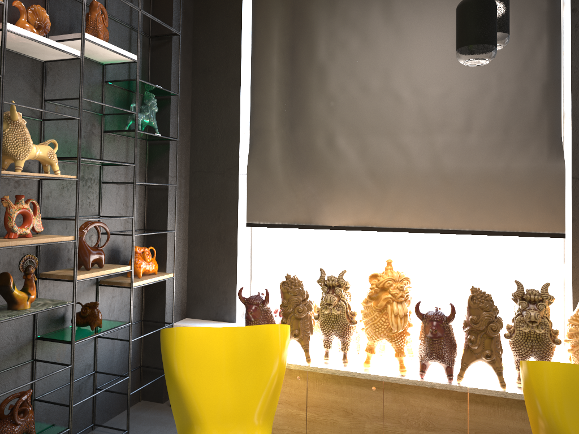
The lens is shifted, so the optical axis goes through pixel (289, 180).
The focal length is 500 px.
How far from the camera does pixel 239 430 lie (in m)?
2.32

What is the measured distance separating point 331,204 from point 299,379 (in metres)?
1.21

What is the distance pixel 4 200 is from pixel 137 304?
4.94ft

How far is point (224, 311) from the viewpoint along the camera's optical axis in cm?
387

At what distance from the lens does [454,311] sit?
2667 millimetres

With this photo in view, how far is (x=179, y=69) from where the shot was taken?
371 cm

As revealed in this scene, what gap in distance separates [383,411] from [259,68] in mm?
2530

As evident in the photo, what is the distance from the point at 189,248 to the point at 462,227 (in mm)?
2072

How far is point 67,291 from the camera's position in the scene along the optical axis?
119 inches

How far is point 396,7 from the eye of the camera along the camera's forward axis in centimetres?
353

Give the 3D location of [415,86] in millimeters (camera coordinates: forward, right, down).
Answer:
(3466, 876, -656)

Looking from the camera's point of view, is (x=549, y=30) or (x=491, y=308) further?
(x=549, y=30)

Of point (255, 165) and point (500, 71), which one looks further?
point (255, 165)

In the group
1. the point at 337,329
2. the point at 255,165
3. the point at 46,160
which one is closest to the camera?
the point at 46,160

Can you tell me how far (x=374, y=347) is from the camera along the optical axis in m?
2.90

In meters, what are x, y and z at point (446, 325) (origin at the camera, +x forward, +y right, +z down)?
(2.70, 0.85, 0.78)

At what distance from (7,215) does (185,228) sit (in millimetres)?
1618

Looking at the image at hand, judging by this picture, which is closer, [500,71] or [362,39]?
[500,71]

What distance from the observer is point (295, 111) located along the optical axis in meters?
3.73

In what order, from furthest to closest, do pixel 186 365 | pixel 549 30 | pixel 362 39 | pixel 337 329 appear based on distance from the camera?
pixel 362 39
pixel 549 30
pixel 337 329
pixel 186 365

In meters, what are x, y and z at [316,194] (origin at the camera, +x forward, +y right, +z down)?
(3.65, 0.20, 0.10)

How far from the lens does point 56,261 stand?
116 inches

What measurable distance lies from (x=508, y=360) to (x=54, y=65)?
10.6 feet
